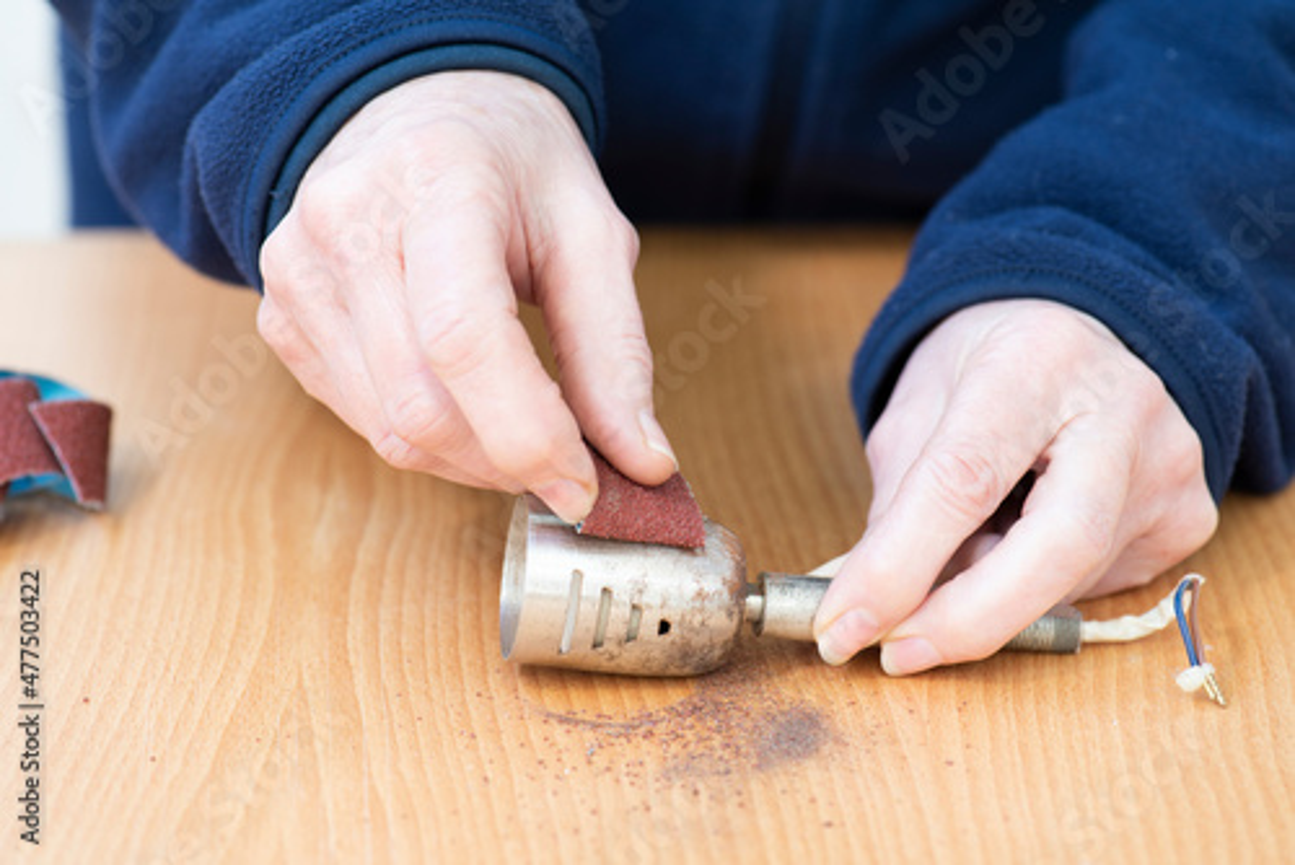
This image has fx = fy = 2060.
**Question:** What would a ruler say the tarnished metal cylinder is, lengthwise? Give it in millimeters. Roughly is fine. Format: JSON
**Answer:** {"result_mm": 68}

**Question:** What's the distance to the red sandpaper @ <643, 511> from the camera position? Give it in millimeters. Roughly is fine. Format: JSON
**Answer:** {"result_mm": 582}

**Question:** What's the straight distance from the tarnished metal cylinder @ <617, 599> over to the red sandpaper @ <643, 511>? Give it in millimeters. Roughly is fine. Format: JSON
**Answer:** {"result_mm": 26}

